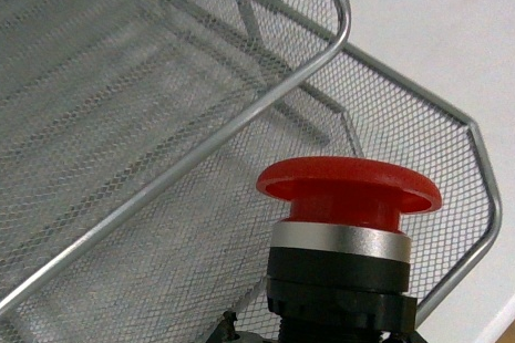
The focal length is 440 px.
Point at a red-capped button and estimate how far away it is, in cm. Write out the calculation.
Position in the image: (346, 190)
Edge pixels: (257, 182), (441, 202)
Size in pixels = √((441 - 257)² + (202 - 182)²) = 185 px
True size ≈ 3.5 cm
Distance from the camera = focal length · true size / size in pixels = 440 · 3.5 / 185 = 8.3 cm
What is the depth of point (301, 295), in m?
0.080
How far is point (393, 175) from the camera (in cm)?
7.8
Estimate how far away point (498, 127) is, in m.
0.331
